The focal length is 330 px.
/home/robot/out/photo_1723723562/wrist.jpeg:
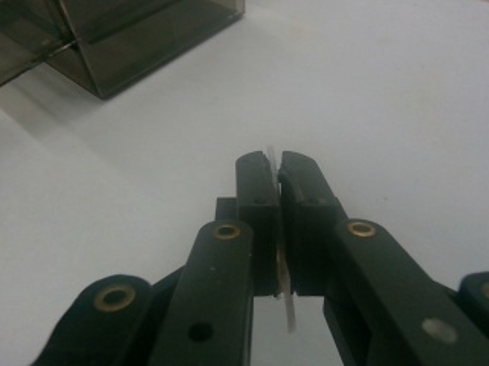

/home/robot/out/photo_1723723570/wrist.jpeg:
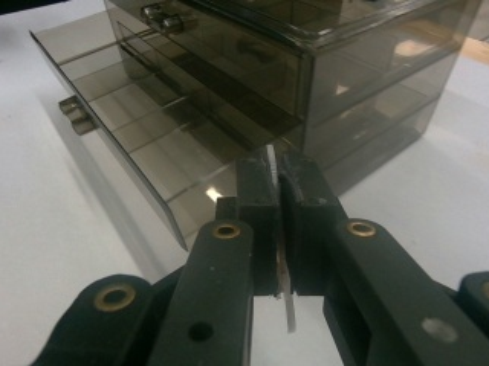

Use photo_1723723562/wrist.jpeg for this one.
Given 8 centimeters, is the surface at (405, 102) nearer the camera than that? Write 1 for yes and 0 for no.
0
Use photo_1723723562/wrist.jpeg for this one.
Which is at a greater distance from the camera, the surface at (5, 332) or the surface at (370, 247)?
surface at (5, 332)
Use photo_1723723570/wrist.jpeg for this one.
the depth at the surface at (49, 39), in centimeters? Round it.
26
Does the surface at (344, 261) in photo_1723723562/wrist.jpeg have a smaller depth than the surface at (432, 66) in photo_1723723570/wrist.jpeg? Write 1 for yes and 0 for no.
1
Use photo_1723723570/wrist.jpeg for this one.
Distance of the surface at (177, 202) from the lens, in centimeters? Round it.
13
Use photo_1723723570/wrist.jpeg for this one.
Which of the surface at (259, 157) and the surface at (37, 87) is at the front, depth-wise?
surface at (259, 157)
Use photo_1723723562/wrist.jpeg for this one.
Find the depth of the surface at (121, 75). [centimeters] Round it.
20
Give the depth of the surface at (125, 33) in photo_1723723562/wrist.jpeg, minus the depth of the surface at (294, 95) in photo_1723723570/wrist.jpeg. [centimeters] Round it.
5
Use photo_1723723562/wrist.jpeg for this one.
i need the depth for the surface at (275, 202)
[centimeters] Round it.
8
